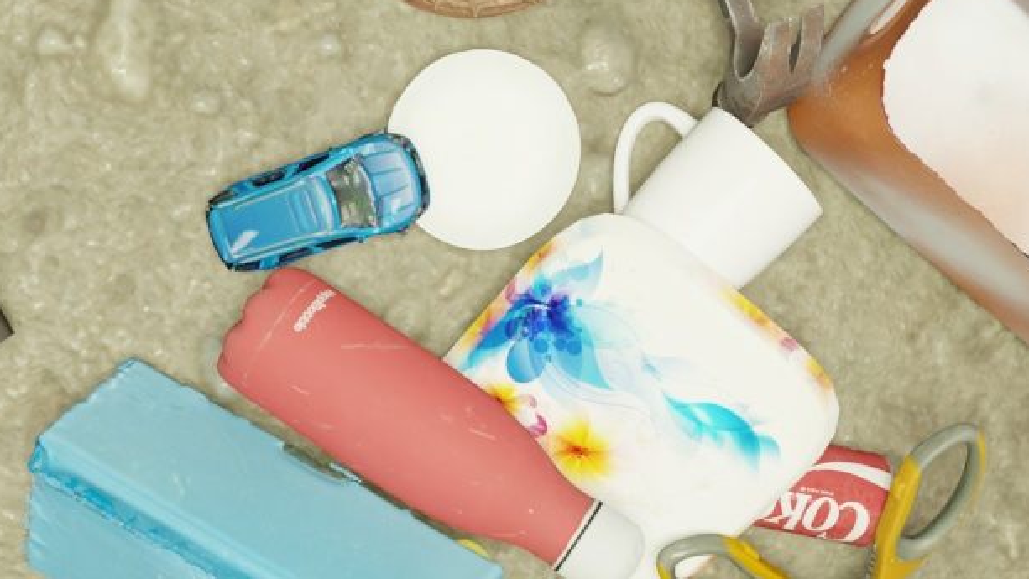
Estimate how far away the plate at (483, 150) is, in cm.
82.5
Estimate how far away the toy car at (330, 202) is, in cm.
79.7
